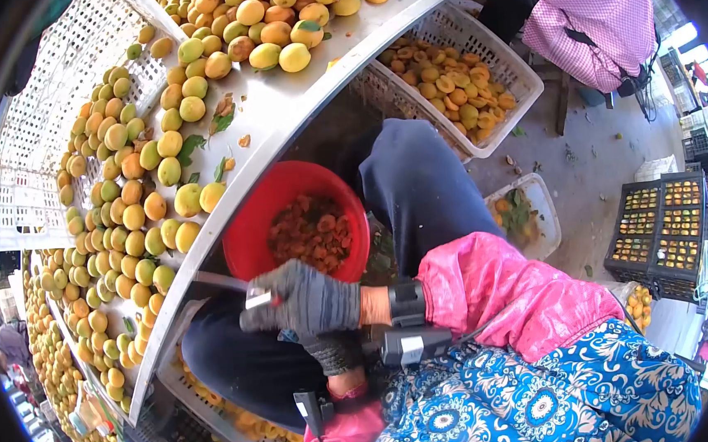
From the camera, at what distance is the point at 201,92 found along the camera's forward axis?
1.068ft

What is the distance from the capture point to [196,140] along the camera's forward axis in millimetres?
340

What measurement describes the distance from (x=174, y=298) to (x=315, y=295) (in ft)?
0.727

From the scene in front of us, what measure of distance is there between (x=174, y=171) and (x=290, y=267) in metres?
0.263

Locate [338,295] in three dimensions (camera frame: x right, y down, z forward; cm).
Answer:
(-1.5, 7.4, 24.4)

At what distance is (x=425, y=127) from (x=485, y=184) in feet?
1.842

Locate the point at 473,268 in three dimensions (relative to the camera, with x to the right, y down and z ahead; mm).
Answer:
(128, 51, 247)

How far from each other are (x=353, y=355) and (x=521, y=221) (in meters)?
0.711

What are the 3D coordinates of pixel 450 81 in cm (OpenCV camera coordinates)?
(23.7, -35.3, 53.3)

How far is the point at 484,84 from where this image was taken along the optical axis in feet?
1.760

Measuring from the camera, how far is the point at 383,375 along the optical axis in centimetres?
32.2

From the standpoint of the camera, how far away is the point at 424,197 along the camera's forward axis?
10.24 inches

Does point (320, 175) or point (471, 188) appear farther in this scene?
point (320, 175)

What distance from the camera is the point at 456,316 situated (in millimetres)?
223

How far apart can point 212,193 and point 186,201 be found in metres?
0.042

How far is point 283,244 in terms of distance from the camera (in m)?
0.661

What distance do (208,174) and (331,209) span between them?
0.377 m

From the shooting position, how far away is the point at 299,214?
2.179 ft

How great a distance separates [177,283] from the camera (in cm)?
27.8
